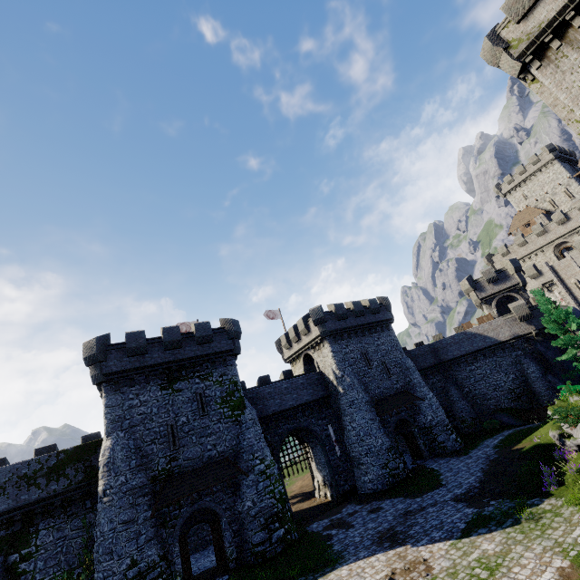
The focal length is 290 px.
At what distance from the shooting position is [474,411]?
33.4m

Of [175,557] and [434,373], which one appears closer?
[175,557]

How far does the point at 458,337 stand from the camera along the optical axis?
35.8 metres

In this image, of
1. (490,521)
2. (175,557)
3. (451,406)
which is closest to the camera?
(490,521)

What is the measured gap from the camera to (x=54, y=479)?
19.3 metres

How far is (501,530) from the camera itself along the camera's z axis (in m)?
13.0

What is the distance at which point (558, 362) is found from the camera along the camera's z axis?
29984mm

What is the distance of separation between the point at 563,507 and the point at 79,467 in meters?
27.9

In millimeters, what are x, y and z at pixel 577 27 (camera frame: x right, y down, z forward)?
(17379, -15846, 17516)

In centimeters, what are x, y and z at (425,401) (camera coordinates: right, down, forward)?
(1429, 1181, 3059)

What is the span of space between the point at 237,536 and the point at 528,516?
1705 centimetres

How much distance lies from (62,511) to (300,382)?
20.0 m

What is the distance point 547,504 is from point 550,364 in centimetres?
2285

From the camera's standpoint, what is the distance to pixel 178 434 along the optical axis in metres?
21.1

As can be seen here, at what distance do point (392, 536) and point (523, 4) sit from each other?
33804 mm

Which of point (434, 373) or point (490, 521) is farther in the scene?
point (434, 373)

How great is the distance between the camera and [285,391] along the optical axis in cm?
2878

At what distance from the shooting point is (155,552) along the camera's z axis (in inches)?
680

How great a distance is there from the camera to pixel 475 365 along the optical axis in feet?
114

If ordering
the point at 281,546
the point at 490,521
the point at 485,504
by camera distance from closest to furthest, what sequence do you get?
1. the point at 490,521
2. the point at 485,504
3. the point at 281,546

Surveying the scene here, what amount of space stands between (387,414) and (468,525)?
48.3 feet

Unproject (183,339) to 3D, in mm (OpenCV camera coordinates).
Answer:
(-8807, 4085, 23984)

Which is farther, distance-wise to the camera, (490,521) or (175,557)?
(175,557)
